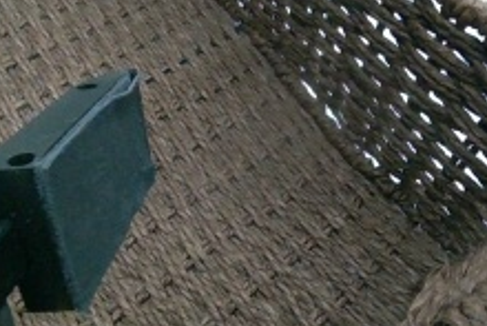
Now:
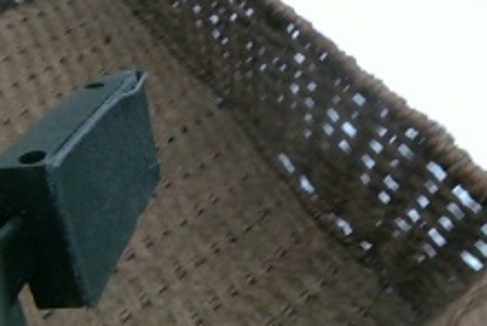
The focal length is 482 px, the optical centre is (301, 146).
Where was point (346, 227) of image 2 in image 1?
[373, 160]
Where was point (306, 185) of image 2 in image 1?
[330, 114]
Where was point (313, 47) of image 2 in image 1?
out of view
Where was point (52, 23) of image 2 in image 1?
out of view
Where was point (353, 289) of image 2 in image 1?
[379, 225]
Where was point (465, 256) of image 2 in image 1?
out of view
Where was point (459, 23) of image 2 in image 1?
out of view
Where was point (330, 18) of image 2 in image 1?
out of view
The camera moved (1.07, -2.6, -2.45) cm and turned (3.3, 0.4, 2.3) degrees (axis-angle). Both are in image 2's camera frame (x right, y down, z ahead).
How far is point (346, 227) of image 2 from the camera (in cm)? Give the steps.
Match in image 1: (373, 160)
Lens distortion: small
Corrected for the turn = (373, 160) rotated by (-3.3, -0.4, -2.3) degrees = (371, 185)
Disparity in y = 185 - 227 = -42 px
Pixels from centre = 185 - 146 = 39 px
Depth = (focal length × move down - pixels from centre × move ahead) / disparity = (482 × (-2.6) - 39 × (-2.45)) / (-42) = (-1253.2 - (-95.55)) / (-42) = -1157.65 / (-42) = 27.6 cm
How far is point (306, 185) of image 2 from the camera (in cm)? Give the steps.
Match in image 1: (330, 114)
Lens distortion: small
Corrected for the turn = (330, 114) rotated by (-3.3, -0.4, -2.3) degrees = (326, 141)
Disparity in y = 141 - 185 = -44 px
Pixels from centre = 141 - 146 = -5 px
Depth = (focal length × move down - pixels from centre × move ahead) / disparity = (482 × (-2.6) - (-5) × (-2.45)) / (-44) = (-1253.2 - 12.25) / (-44) = -1265.45 / (-44) = 28.8 cm
